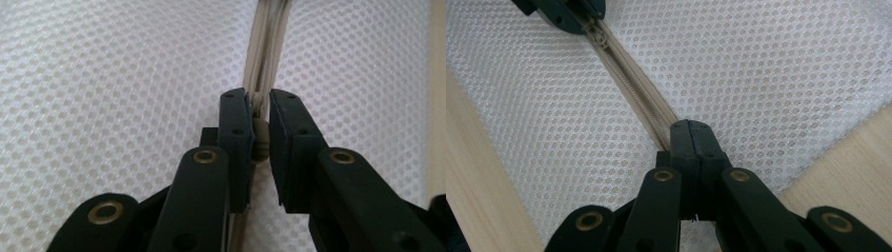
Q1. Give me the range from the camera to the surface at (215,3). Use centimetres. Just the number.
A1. 13.6

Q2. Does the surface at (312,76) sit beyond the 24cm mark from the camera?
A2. no

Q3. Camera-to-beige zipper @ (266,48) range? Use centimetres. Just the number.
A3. 13.2

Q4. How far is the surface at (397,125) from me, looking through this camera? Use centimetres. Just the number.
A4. 12.6

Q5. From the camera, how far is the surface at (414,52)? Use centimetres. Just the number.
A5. 13.7

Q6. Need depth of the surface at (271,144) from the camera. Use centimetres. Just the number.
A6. 9.5

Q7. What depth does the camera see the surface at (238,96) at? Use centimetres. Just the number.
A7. 9.8

